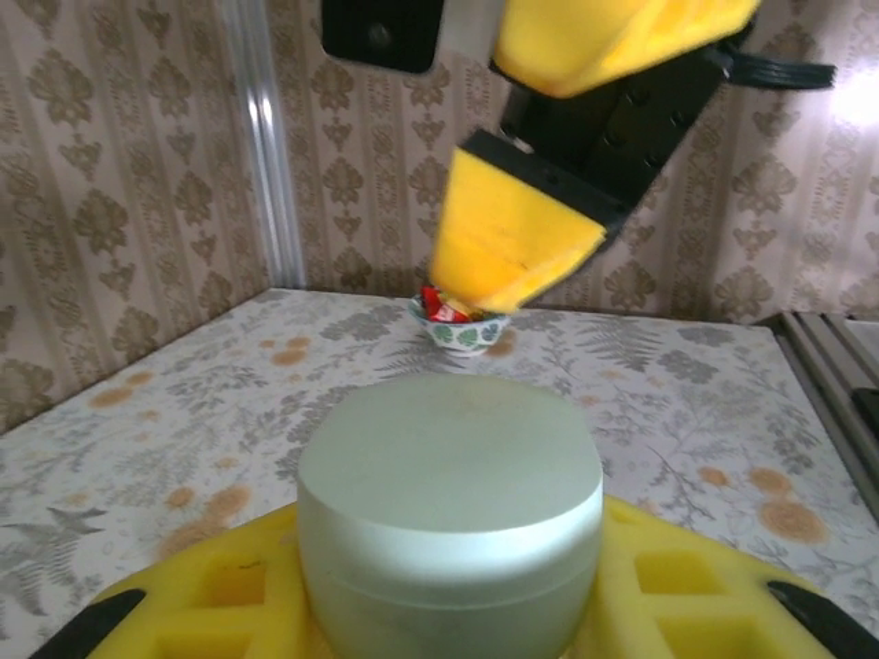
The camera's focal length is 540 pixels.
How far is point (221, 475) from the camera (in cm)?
42.3
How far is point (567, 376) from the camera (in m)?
0.55
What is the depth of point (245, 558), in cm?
6.8
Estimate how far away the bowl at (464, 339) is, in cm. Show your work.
Real span ≈ 9.0 cm
Edges: (416, 321), (498, 339)
Apparent span = √((498 − 416)² + (339 − 321)²) = 84 px
Distance = focal length × real span ÷ apparent span = 540 × 9.0 ÷ 84 = 57.9 cm
